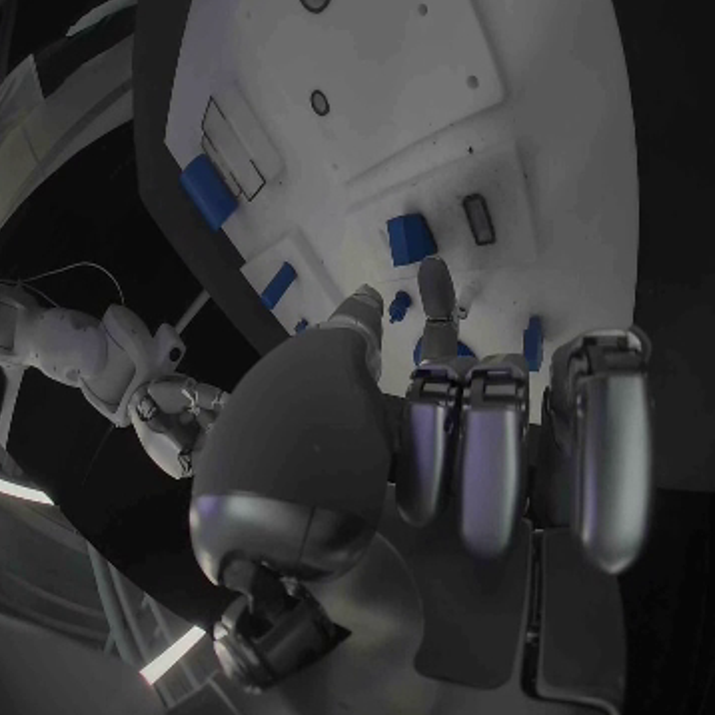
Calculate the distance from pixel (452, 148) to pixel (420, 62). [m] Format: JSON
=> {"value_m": 0.039}
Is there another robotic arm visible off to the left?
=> Yes, a pale one.
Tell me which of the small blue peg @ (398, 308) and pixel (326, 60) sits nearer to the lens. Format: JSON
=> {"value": "pixel (326, 60)"}
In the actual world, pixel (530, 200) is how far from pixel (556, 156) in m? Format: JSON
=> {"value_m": 0.023}
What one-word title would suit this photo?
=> Reaching
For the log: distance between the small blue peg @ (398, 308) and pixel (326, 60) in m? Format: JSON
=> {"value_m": 0.147}
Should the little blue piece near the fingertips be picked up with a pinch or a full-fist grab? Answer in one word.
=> Pinch
